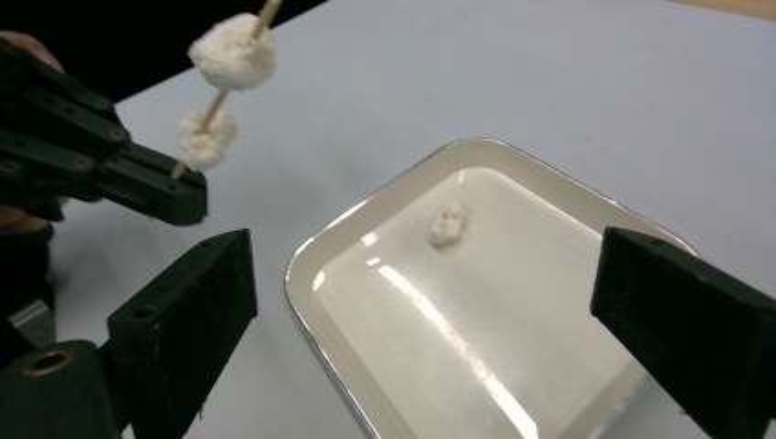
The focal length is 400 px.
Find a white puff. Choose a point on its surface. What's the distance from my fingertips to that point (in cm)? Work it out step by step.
Where the fingertips would meet: pixel (418, 242), depth: about 11.2 cm
White puff: pixel (233, 59), depth: about 12.6 cm
Forward = object depth - fingertip depth = 12.6 - 11.2 = 1.4 cm
Right of the fingertips: about -5.8 cm
Down from the fingertips: about -5.7 cm
Straight-line distance = sqrt(forward^2 + right^2 + down^2) = sqrt(1.4^2 + (-5.8)^2 + (-5.7)^2) = 8.3 cm
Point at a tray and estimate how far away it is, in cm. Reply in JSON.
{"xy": [440, 282], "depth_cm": 20.0}
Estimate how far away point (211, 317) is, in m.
0.07
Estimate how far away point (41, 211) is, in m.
0.17
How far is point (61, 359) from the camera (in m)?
0.06
